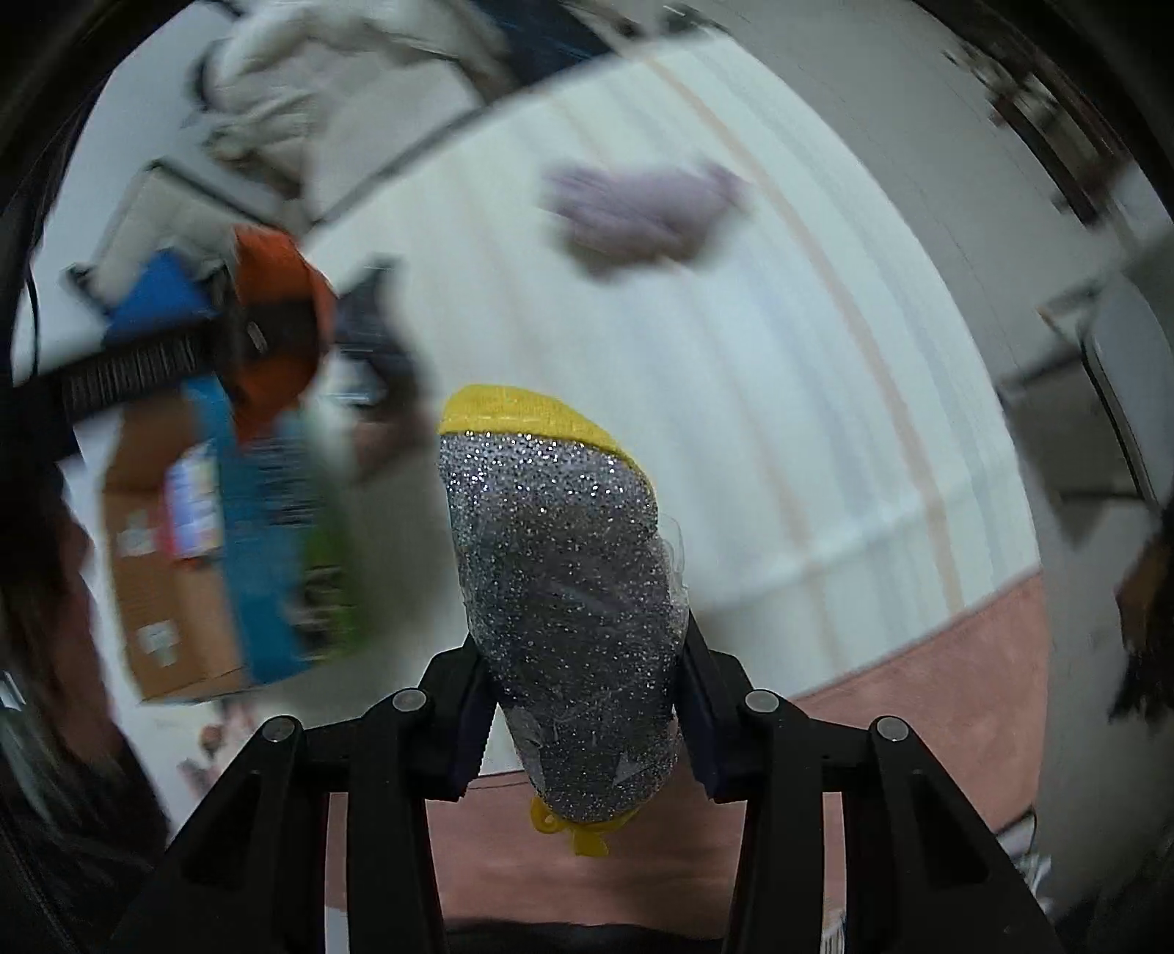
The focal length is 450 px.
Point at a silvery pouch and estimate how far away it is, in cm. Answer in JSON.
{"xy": [577, 610], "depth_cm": 8.6}
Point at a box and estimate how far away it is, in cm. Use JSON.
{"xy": [263, 607], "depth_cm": 20.7}
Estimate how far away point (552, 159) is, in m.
0.256
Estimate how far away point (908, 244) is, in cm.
20.0
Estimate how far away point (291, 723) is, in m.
0.063
